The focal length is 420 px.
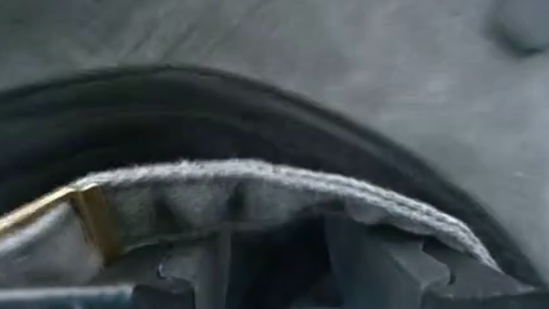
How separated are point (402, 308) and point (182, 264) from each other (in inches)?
1.42

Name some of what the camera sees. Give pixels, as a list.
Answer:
- brass buckle [93,219]

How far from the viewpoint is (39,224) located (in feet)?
0.23

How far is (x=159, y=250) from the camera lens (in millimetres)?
69

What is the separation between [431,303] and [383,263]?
0.01 meters

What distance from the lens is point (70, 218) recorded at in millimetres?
71

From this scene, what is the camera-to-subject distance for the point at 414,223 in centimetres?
8.0

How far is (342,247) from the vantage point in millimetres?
94

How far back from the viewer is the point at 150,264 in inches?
2.53

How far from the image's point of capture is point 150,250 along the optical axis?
6.9 cm

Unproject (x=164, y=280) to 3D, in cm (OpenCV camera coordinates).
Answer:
(-1.6, 1.8, 6.0)

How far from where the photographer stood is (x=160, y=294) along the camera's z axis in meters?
0.04

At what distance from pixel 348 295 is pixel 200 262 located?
0.130 feet

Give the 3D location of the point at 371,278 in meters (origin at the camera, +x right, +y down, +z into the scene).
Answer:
(0.018, 0.023, 0.081)
